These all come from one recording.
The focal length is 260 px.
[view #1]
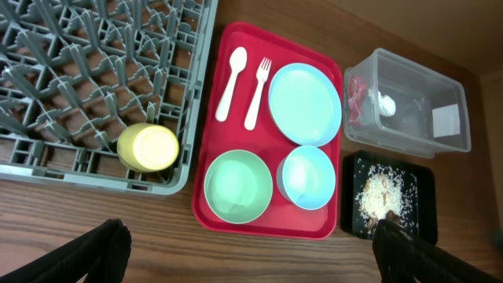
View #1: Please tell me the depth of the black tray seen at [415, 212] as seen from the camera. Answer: 63.5 cm
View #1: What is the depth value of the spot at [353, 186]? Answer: 55.0 cm
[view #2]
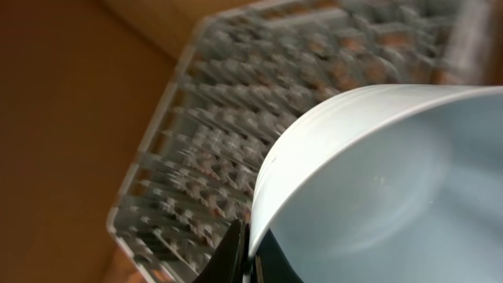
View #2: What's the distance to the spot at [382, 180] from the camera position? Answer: 13.5 cm
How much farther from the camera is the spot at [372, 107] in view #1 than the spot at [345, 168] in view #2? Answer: 38.8 cm
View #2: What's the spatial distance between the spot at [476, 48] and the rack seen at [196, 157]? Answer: 44.8 cm
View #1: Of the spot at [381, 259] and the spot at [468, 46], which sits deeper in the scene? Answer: the spot at [468, 46]
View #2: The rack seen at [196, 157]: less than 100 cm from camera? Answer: yep
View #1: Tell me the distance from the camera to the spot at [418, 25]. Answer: 69.8 cm
